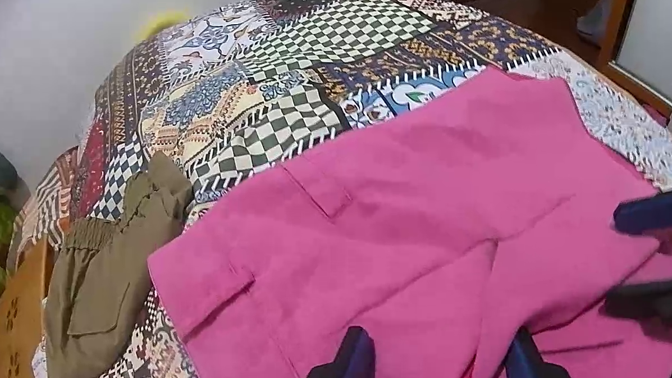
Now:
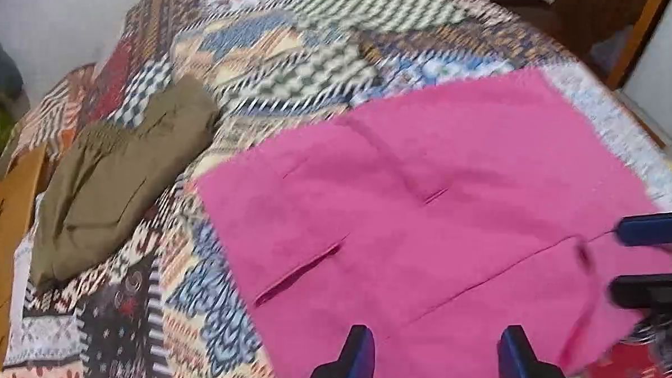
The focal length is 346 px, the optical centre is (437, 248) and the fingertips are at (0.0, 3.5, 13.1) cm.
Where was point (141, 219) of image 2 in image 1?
[135, 324]
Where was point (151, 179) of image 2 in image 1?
[136, 280]
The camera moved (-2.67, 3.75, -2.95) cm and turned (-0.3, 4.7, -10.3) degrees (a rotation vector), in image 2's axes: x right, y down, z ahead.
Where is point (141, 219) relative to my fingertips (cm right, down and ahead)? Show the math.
Match in image 1: (135, 324)
Lens distortion: too large to triangulate
Depth by eye ~ 20.6 cm
Right of the camera ~ -24.4 cm
Down from the camera ~ -2.3 cm
Offset = (right, down, depth) - fingertips = (-24.4, -2.3, 20.6) - (0.0, 3.5, 13.1) = (-24.4, -5.8, 7.5) cm
Is that point where the fingertips would close? no
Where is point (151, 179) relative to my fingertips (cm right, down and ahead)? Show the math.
Match in image 1: (136, 280)
Lens distortion: too large to triangulate
Depth by eye ~ 21.0 cm
Right of the camera ~ -23.8 cm
Down from the camera ~ -5.7 cm
Offset = (right, down, depth) - fingertips = (-23.8, -5.7, 21.0) - (0.0, 3.5, 13.1) = (-23.8, -9.2, 7.9) cm
Is that point where the fingertips would close? no
